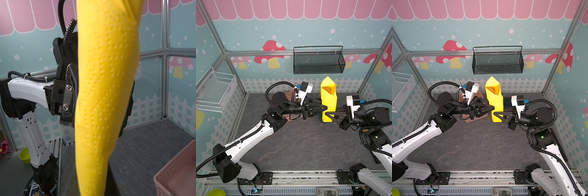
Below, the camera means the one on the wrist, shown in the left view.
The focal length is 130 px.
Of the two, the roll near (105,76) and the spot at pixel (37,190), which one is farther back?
spot at pixel (37,190)
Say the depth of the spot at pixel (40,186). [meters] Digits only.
0.540
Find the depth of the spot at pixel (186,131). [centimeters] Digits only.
78.9
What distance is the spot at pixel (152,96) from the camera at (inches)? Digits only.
36.9
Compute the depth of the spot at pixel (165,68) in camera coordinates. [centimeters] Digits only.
86.1
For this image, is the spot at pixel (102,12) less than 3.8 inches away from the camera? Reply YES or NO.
YES.
